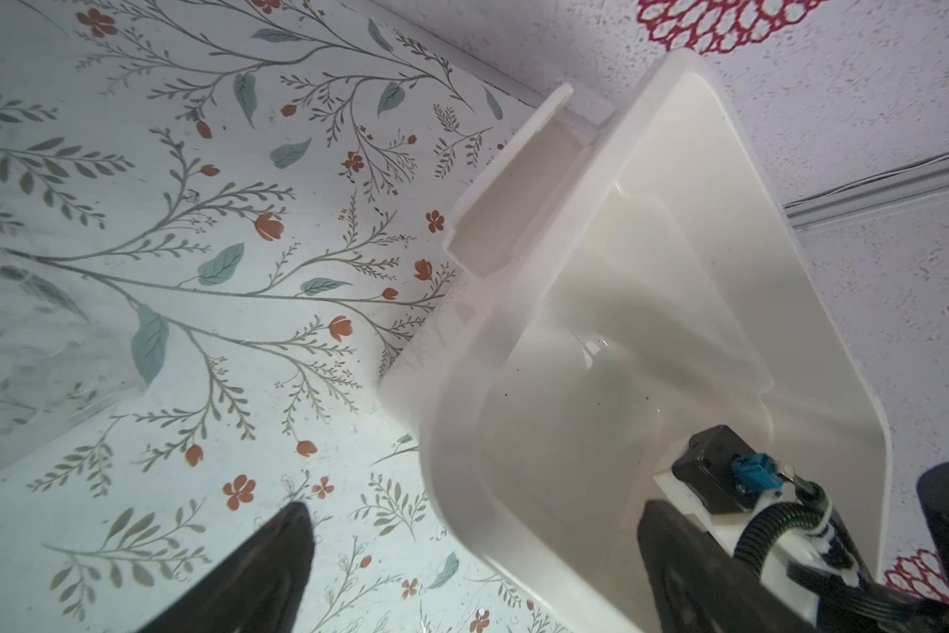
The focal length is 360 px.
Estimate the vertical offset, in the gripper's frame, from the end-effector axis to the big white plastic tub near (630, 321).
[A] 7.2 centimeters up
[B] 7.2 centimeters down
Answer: B
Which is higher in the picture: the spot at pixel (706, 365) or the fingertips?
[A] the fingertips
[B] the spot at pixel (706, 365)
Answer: B
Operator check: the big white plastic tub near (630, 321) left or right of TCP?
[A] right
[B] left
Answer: A
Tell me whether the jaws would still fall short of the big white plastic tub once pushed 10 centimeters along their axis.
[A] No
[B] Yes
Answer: B
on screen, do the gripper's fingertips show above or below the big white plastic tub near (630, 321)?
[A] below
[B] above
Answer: A
